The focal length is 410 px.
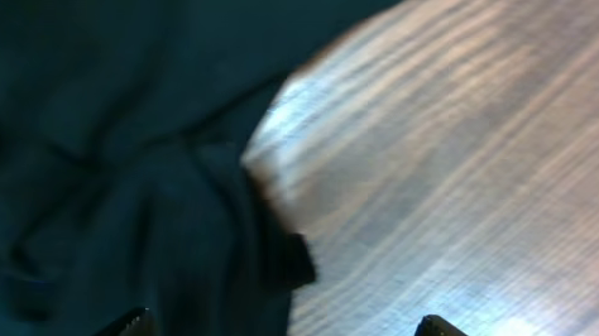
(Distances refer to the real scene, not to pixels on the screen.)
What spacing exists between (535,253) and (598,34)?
0.086m

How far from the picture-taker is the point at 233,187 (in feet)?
0.518

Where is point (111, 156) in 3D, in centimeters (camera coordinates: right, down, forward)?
(-7.2, -0.5, 15.6)

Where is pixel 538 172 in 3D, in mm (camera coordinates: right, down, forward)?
(93, 2, 161)

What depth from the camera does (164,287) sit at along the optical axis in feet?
0.507

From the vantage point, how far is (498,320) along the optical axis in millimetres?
163

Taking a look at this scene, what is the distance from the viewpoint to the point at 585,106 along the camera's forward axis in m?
0.160

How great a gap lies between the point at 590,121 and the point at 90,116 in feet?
0.624

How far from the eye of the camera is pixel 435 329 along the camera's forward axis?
3.33 inches

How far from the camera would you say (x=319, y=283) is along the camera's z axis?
0.164 m

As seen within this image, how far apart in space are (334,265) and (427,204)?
0.145 ft

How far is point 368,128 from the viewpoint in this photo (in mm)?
162

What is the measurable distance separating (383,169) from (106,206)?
10.7 centimetres

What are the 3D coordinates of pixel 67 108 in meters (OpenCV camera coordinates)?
(-0.087, -0.022, 0.151)

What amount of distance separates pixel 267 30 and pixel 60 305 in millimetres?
131

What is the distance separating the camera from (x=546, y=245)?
16.2 cm

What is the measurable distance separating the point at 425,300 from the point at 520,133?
0.246 ft

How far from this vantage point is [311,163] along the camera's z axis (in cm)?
16.3
